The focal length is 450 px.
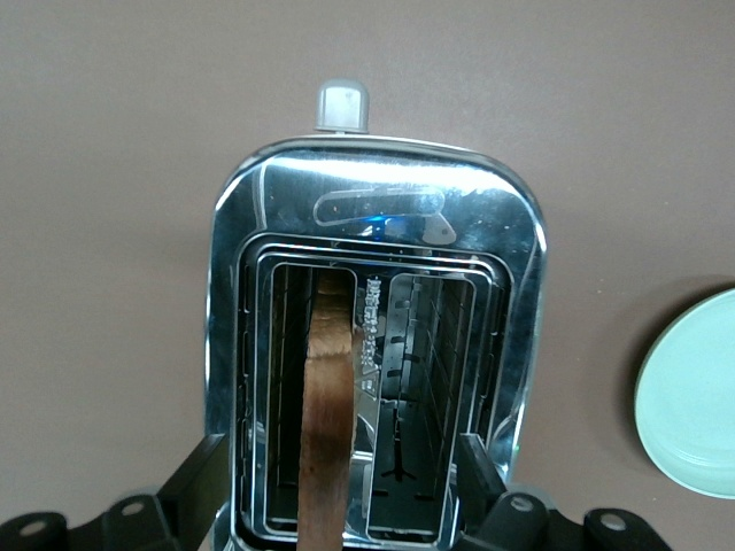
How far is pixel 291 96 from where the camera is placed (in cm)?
34.8

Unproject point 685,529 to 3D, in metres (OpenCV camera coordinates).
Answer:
(0.304, 0.241, 0.428)

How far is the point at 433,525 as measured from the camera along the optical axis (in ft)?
0.75

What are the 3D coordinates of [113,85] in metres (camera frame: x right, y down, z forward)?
(-0.204, -0.155, 0.349)

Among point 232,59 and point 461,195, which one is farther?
point 232,59

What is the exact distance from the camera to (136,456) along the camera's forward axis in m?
0.42

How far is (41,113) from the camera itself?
0.35m

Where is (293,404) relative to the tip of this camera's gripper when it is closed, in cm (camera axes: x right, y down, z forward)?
(-2.9, 0.1, 6.2)

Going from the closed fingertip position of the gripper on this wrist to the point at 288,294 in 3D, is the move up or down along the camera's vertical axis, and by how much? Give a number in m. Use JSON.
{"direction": "up", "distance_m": 0.056}

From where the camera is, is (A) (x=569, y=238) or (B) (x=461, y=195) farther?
(A) (x=569, y=238)

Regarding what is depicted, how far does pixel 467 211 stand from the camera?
183 millimetres

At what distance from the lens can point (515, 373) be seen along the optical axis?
20.3 cm

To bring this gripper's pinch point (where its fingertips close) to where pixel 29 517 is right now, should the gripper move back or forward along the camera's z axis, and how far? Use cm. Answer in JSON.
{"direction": "back", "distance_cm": 6.4}

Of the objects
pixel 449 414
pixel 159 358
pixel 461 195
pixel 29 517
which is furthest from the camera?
pixel 159 358

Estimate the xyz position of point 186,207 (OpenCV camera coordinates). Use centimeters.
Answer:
(-15.4, -6.1, 36.9)

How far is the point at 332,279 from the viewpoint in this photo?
0.21 metres

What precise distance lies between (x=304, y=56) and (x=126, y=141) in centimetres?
16.0

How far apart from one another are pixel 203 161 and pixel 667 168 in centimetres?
37.4

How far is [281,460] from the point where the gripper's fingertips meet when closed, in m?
0.08

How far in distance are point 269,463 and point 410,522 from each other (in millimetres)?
81

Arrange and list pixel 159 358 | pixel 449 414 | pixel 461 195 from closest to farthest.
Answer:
pixel 461 195
pixel 449 414
pixel 159 358

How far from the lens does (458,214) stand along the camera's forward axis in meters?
0.18

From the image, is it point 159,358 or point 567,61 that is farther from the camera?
point 159,358

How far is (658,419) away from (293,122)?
407mm

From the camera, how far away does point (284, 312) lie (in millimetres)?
207

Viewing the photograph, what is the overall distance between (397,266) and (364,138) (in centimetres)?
5.5

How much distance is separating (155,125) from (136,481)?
0.34m
